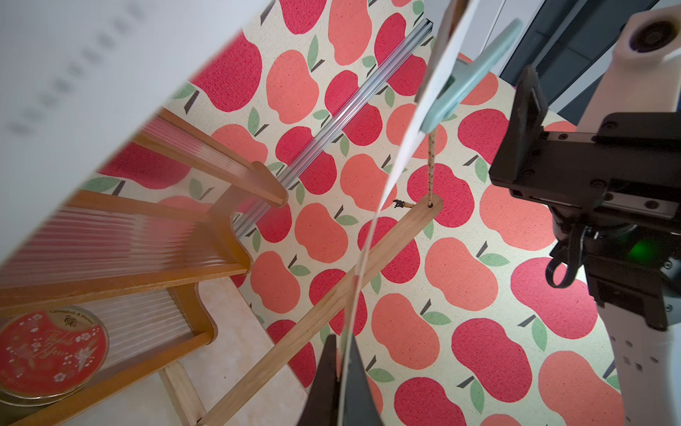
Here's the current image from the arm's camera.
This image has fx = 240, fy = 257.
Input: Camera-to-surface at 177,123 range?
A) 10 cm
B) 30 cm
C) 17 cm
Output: B
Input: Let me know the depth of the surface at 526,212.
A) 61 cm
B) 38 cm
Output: A
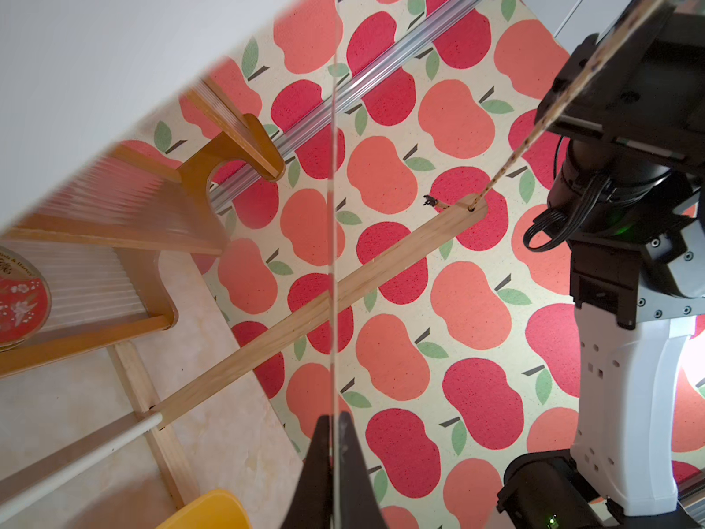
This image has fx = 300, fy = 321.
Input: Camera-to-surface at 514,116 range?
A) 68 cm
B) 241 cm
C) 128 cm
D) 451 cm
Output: A
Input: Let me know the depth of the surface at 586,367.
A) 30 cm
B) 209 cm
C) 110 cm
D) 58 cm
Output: A
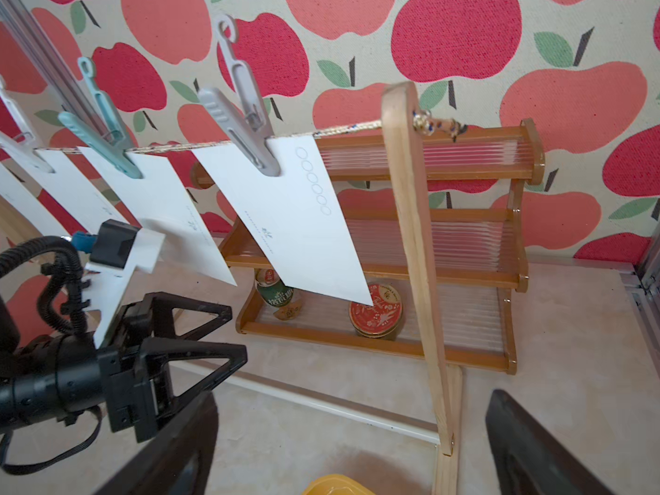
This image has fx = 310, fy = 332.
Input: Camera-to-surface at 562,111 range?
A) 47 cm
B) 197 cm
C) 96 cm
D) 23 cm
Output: A
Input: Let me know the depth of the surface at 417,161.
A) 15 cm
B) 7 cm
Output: A
